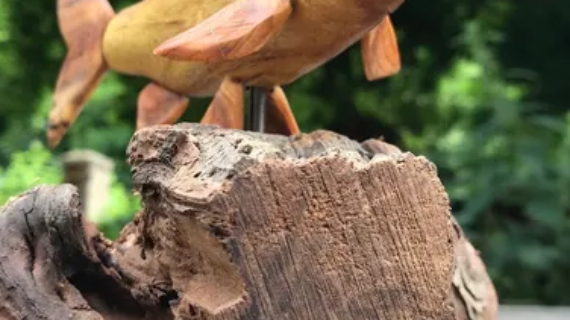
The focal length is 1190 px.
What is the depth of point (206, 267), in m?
0.337
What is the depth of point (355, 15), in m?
0.390
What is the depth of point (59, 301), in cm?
35.9
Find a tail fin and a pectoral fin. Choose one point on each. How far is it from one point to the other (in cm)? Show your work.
Tail fin: at (81, 47), depth ≈ 48.6 cm
Pectoral fin: at (232, 29), depth ≈ 38.6 cm
Offset in the image plane ≈ 6.4 cm
Depth offset = 48.6 − 38.6 = 10.0 cm
Straight-line distance = √(offset in the image plane² + depth offset²) = √(6.4² + 10.0²) = 11.9 cm
